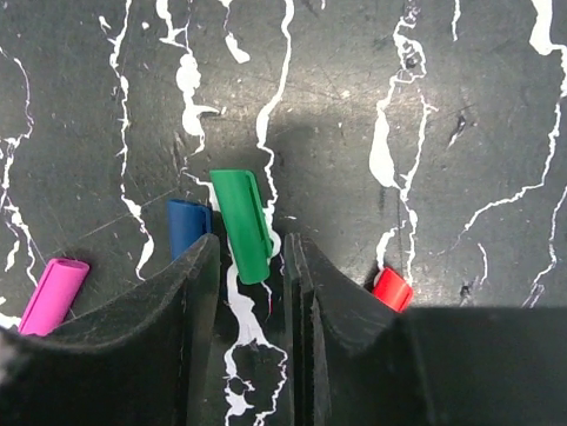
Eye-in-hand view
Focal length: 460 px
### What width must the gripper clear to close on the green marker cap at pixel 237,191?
about 1.3 centimetres

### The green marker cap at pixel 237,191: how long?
about 4.0 centimetres

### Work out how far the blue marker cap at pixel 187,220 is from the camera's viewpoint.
about 16.2 centimetres

